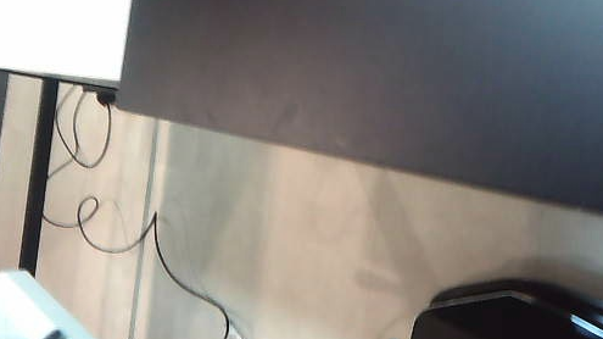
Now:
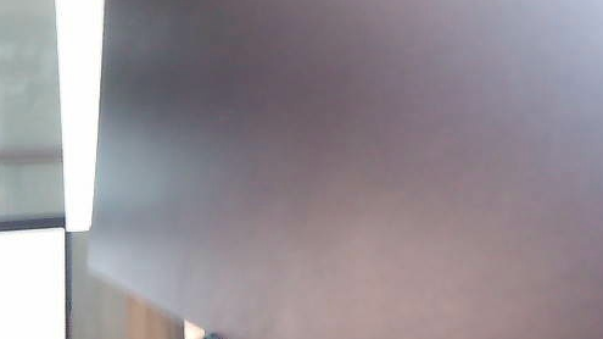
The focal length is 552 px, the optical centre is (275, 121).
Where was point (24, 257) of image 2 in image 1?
out of view
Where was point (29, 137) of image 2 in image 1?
out of view
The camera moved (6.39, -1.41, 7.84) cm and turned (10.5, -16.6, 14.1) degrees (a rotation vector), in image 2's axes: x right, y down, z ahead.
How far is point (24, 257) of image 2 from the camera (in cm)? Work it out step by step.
Match in image 1: out of view, so can't triangulate
Estimated depth ≈ 116.5 cm
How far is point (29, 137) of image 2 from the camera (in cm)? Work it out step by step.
Match in image 1: out of view, so can't triangulate
Estimated depth ≈ 254.1 cm
